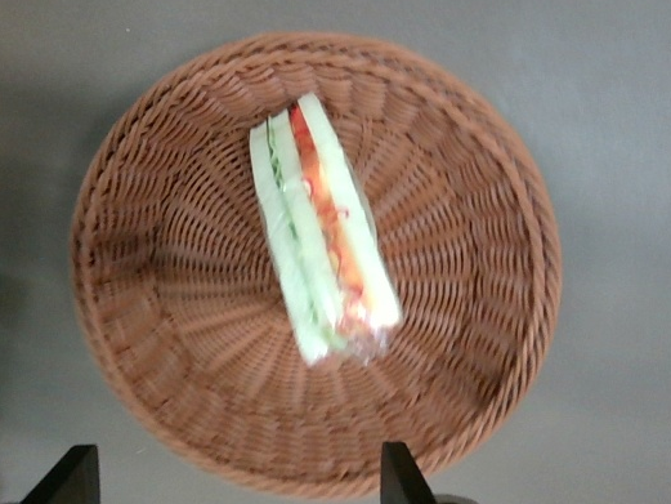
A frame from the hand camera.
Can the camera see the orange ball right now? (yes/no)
No
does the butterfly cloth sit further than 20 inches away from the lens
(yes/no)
Not in view
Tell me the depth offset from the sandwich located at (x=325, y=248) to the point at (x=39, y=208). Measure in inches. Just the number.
4.3
